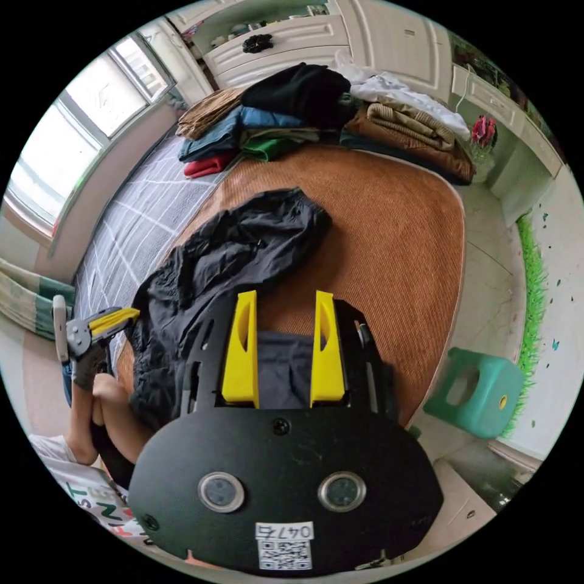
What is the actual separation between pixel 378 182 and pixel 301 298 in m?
0.34

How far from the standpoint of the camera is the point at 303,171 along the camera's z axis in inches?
15.50

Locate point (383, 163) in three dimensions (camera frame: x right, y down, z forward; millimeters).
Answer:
(245, -357, 347)

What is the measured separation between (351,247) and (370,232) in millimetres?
54

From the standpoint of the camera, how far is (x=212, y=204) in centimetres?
44.3

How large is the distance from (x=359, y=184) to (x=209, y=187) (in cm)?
47.9

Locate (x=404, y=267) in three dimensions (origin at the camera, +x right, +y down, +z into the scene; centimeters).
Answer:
(20.7, -5.0, 27.9)

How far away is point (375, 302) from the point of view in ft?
0.91

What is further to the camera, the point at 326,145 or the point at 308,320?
the point at 326,145

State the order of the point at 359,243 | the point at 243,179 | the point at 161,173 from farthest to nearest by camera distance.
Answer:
the point at 161,173
the point at 243,179
the point at 359,243

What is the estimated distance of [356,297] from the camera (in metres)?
0.29

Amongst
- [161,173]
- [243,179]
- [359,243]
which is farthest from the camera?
[161,173]

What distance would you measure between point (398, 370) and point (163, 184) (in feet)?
3.78

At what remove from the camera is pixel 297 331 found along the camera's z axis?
289 mm

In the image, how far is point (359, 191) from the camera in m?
0.34

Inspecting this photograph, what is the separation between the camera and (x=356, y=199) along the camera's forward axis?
338mm

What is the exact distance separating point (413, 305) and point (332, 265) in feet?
0.55

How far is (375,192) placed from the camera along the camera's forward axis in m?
0.33

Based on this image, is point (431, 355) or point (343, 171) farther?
point (343, 171)

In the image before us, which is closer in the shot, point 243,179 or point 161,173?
point 243,179

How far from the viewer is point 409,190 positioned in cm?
31.3

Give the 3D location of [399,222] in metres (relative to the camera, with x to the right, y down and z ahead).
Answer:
(0.225, -0.152, 0.302)

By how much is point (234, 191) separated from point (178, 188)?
36.1cm
